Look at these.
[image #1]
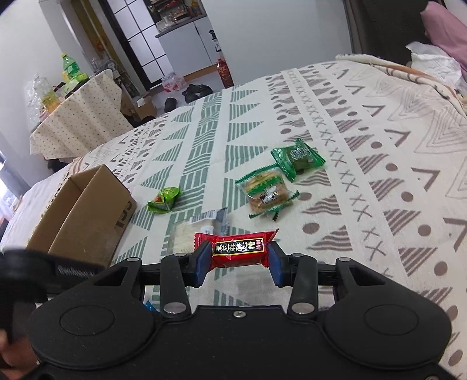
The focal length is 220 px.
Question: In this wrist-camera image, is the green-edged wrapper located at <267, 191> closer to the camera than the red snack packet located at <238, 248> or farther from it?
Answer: Farther.

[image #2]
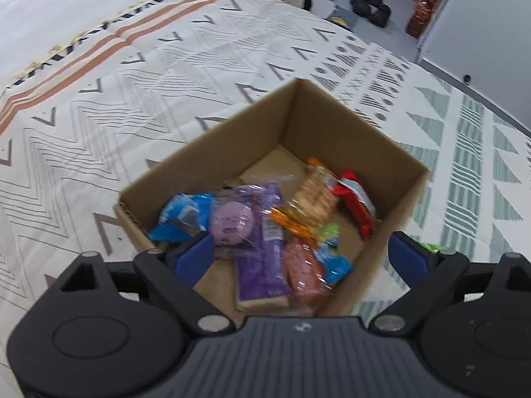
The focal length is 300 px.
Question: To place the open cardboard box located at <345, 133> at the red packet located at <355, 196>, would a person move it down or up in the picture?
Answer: Down.

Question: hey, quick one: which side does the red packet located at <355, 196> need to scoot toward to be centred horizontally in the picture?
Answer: Left.

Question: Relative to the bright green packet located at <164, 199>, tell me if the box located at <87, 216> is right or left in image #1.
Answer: Left.

